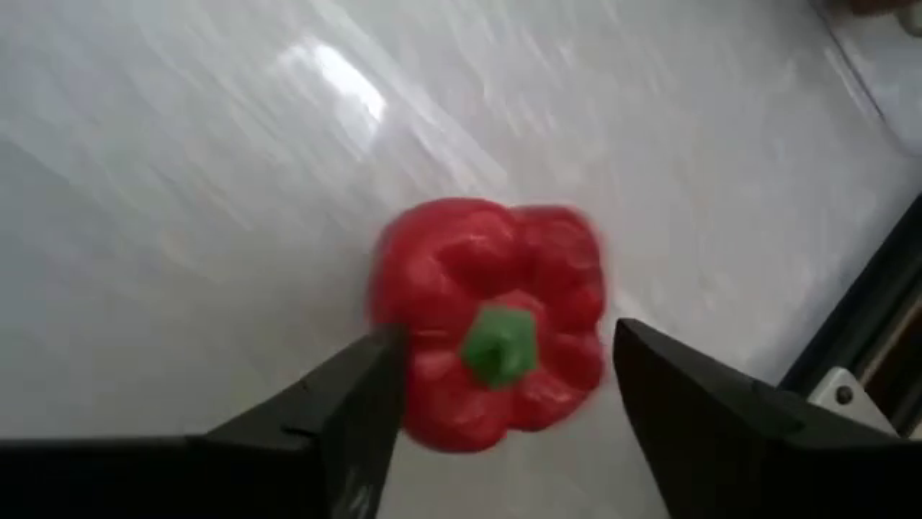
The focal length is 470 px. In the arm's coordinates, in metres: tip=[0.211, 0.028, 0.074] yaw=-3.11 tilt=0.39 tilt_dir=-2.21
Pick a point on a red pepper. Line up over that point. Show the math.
Red pepper: at (490, 323)
Going straight down, the gripper lands at: (507, 341)
Gap right in the picture ≈ -0.003 m
Gap up in the picture ≈ 0.004 m
Picture right, in the arm's axes = (cos(yaw), sin(yaw)) = (cos(-3.11), sin(-3.11)) = (-1.000, -0.032)
Picture up, in the arm's axes = (-sin(yaw), cos(yaw)) = (0.032, -1.000)
Move = gap right × picture right + gap up × picture up = -0.003 × (-1.000, -0.032) + 0.004 × (0.032, -1.000) = (0.003, -0.004) m
New position = tip + move = (0.211, 0.028) + (0.003, -0.004) = (0.214, 0.024) m
Length of the move = √(0.003² + (-0.004)²) = 0.005 m
Lined up already (within 0.02 m)? 0.005 < 0.02, so yes
